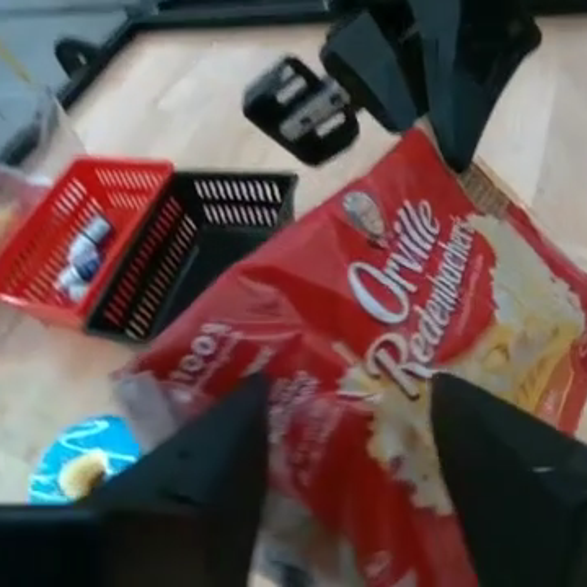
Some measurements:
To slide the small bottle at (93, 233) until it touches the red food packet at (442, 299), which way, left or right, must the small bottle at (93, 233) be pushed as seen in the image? right
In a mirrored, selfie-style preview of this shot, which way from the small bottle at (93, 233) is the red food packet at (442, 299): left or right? left
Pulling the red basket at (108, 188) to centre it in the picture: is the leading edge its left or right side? right
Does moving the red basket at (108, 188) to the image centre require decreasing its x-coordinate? no
